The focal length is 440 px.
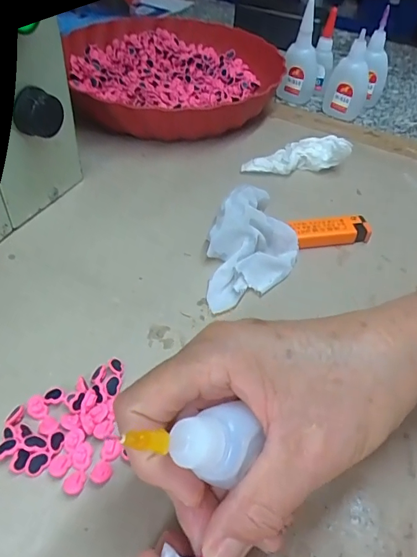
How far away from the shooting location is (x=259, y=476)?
156 mm

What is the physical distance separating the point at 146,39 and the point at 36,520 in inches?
21.27

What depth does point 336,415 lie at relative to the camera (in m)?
0.155

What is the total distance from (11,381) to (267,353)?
0.160 m

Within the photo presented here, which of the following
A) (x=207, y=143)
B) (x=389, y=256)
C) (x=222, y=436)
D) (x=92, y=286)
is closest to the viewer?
(x=222, y=436)

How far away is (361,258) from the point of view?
337mm

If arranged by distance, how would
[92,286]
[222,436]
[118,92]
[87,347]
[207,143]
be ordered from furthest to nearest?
[118,92] > [207,143] > [92,286] > [87,347] > [222,436]

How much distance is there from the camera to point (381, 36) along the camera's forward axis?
49.6 cm

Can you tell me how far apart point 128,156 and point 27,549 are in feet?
1.062

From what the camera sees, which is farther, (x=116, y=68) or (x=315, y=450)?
(x=116, y=68)

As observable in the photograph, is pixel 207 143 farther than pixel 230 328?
Yes

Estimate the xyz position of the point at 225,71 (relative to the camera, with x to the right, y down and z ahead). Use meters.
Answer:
(0.021, -0.248, 0.529)

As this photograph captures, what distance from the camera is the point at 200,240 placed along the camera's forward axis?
340 mm

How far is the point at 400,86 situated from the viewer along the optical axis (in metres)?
0.597

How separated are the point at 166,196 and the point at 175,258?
0.255 ft

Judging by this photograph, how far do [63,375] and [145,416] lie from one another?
0.360ft

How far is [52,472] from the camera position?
0.690 ft

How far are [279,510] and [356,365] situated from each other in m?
0.058

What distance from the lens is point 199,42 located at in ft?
1.860

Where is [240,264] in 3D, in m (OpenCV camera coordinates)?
(0.022, -0.009, 0.302)

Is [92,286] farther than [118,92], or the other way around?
[118,92]

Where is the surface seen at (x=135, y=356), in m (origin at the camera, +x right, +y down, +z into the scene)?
(-0.043, 0.047, 0.264)

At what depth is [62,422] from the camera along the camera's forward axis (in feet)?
0.749
